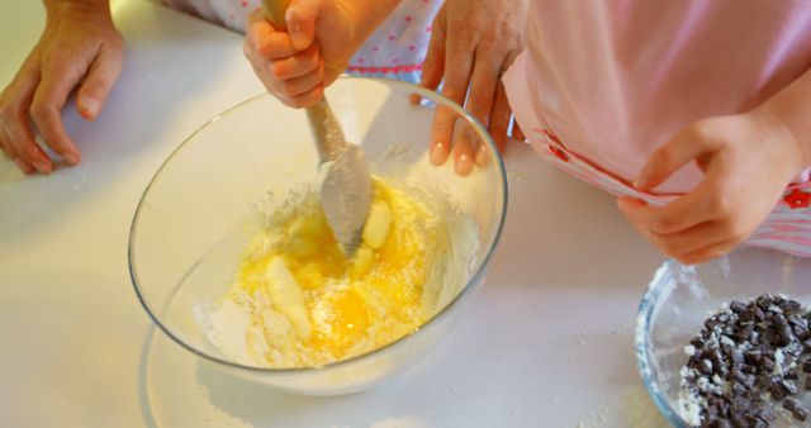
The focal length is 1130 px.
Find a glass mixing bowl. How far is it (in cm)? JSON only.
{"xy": [274, 166], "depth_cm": 74.4}
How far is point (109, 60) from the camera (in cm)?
84.0
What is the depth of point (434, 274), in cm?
67.4
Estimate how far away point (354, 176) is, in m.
0.691
